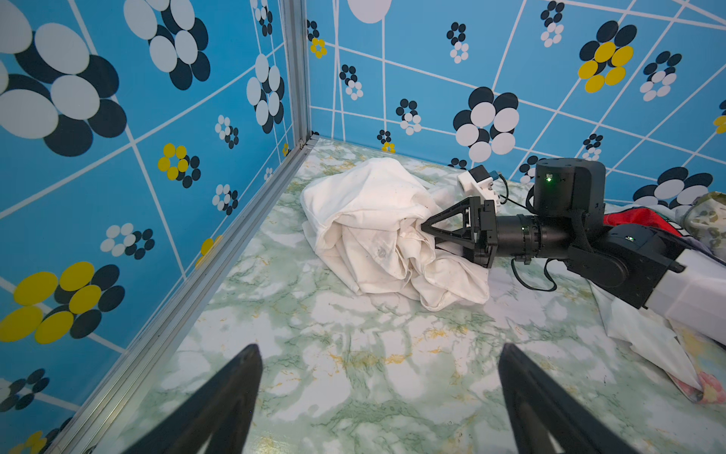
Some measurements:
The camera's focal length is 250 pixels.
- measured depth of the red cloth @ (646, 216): 51.3 centimeters
